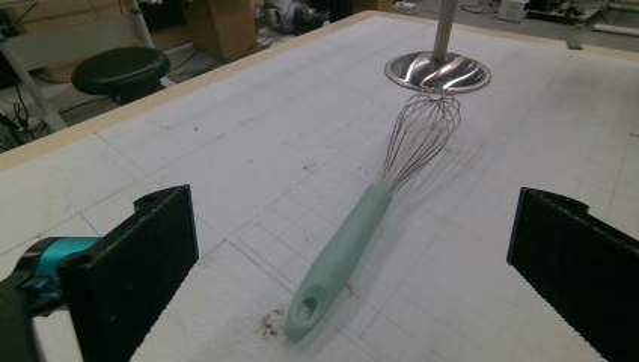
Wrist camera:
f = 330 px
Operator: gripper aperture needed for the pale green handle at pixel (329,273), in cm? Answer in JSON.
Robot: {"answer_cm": 2.4}
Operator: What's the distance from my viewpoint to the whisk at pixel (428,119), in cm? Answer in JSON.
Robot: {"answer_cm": 38.3}
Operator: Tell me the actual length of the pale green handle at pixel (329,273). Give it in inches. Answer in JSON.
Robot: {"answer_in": 5.0}
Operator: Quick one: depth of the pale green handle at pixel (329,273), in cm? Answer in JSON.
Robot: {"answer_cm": 20.7}
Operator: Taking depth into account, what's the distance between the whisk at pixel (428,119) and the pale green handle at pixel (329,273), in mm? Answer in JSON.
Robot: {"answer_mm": 251}
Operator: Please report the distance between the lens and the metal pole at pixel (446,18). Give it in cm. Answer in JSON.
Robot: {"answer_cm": 43.2}
